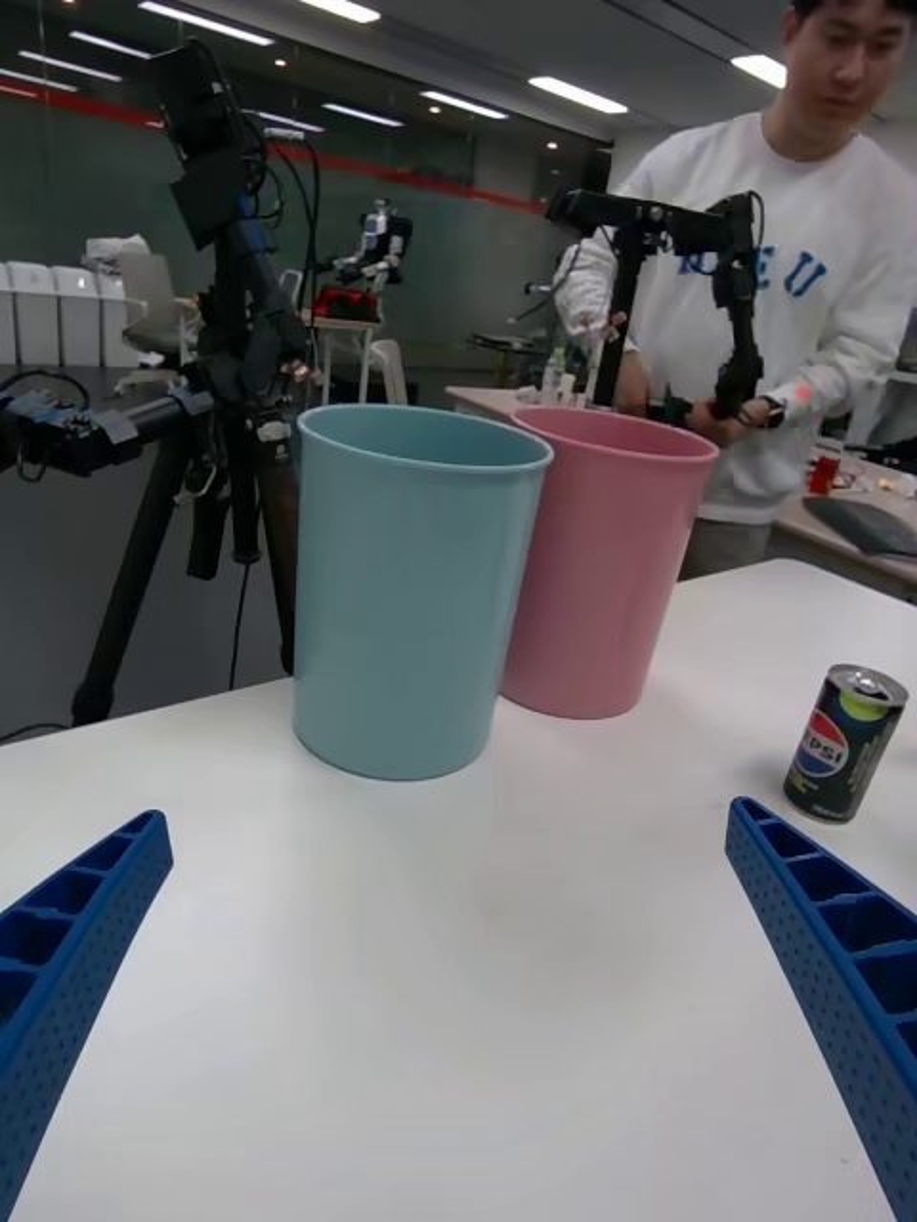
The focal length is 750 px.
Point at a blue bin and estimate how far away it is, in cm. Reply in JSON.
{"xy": [411, 558], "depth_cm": 40.1}
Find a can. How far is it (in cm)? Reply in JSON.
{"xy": [854, 718], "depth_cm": 47.9}
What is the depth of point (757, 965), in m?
0.394
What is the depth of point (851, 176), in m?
1.027
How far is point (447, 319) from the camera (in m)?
5.133
